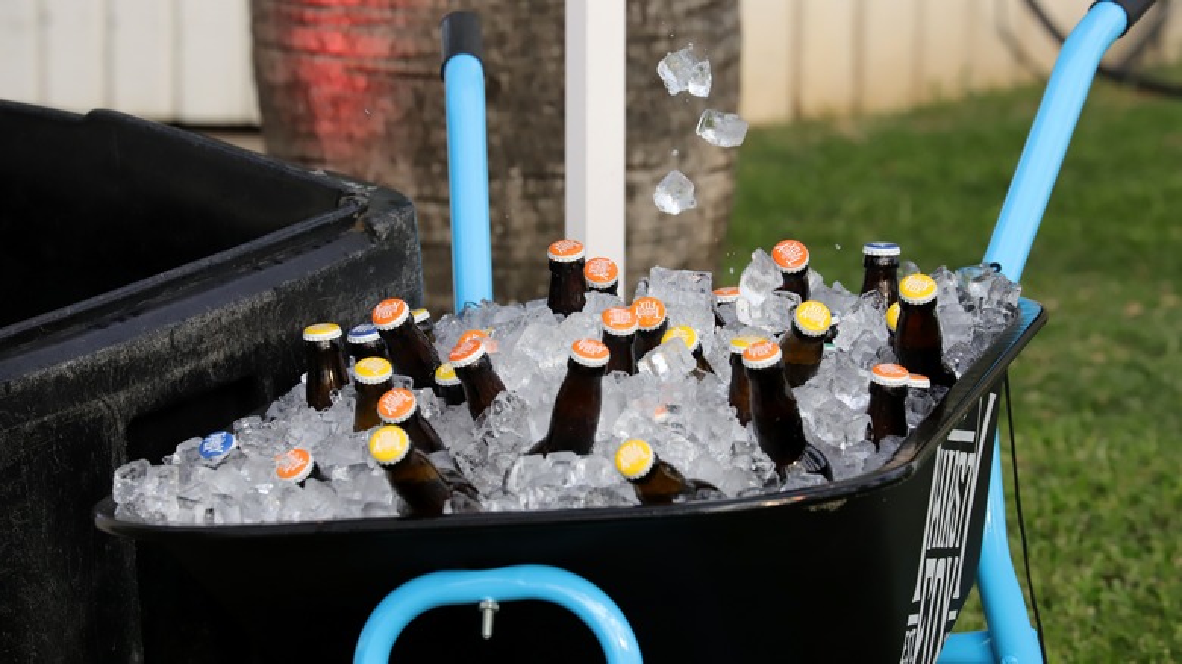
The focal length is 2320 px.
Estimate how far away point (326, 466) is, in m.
1.634
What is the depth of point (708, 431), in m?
1.622
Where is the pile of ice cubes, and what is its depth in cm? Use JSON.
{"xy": [531, 396], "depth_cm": 172.0}
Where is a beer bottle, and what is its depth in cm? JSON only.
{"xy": [779, 413], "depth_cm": 164.5}
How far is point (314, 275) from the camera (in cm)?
186.2
